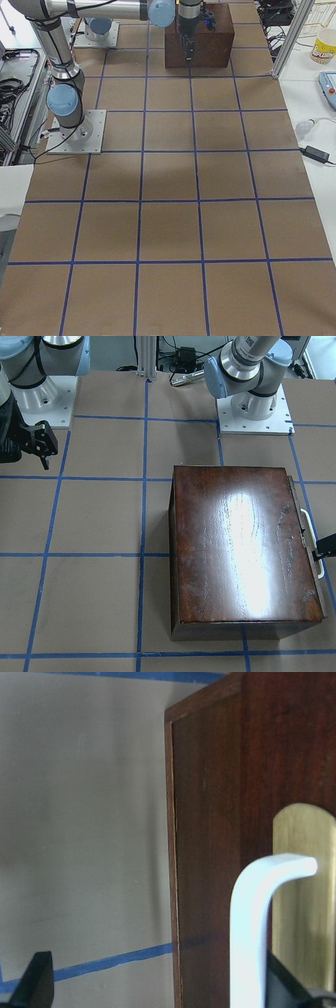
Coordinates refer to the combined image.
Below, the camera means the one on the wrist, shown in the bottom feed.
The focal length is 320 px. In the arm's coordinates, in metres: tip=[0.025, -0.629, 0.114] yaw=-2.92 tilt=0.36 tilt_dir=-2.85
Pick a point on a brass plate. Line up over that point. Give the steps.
Brass plate: at (307, 903)
Spot straight below the gripper: (90, 899)
Gap right in the picture ≈ 0.055 m
Gap up in the picture ≈ 0.032 m
Picture right, in the arm's axes = (cos(yaw), sin(yaw)) = (cos(-2.92), sin(-2.92)) = (-0.976, -0.220)
Picture up, in the arm's axes = (-sin(yaw), cos(yaw)) = (0.220, -0.976)
Move = gap right * picture right + gap up * picture up = 0.055 * (-0.976, -0.220) + 0.032 * (0.220, -0.976) = (-0.047, -0.043) m
New position = tip + move = (0.025, -0.629) + (-0.047, -0.043) = (-0.022, -0.672) m
Distance to move = sqrt((-0.047)^2 + (-0.043)^2) = 0.064 m
Lined up before moving (within 0.02 m)? 0.064 >= 0.02, so no
